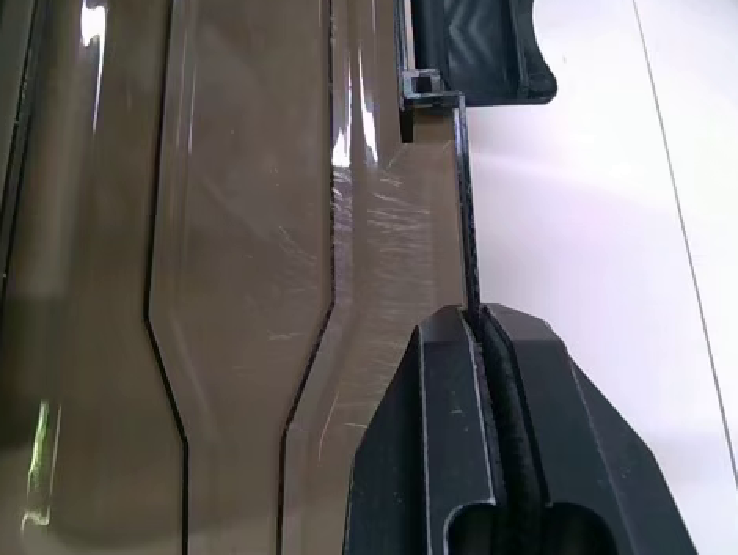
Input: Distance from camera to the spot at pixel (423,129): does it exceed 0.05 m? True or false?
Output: True
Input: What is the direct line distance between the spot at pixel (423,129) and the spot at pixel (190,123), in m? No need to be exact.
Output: 0.05 m
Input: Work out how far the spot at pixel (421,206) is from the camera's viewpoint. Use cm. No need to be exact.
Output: 13 cm
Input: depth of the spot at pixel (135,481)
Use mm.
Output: 119 mm
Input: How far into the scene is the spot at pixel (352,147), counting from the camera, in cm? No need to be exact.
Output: 13 cm
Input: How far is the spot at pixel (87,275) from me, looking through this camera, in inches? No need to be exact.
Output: 5 in
